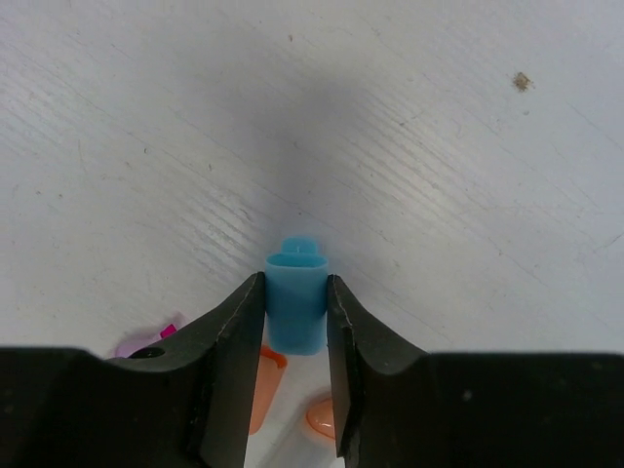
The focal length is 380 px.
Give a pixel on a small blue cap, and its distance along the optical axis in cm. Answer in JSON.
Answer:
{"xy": [296, 302], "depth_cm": 14.0}

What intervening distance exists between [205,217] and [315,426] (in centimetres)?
10.3

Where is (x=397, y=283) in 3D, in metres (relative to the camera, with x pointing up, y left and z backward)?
(-0.018, -0.036, -0.160)

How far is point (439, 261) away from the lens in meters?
0.157

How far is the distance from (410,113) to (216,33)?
7.4 centimetres

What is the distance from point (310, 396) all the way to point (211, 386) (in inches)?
4.62

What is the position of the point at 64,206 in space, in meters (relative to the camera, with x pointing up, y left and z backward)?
(0.013, 0.099, -0.151)

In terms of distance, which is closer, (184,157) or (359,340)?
(359,340)

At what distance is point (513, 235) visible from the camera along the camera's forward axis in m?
0.153

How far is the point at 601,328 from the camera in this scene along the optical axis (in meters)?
0.166

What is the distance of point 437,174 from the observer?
146 millimetres

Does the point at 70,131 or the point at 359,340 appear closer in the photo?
the point at 359,340

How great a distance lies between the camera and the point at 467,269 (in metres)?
0.158

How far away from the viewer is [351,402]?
67 millimetres

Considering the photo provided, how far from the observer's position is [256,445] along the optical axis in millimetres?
186

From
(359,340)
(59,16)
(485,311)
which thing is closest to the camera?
(359,340)

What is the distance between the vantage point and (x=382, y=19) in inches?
5.14

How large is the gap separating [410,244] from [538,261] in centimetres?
5.4
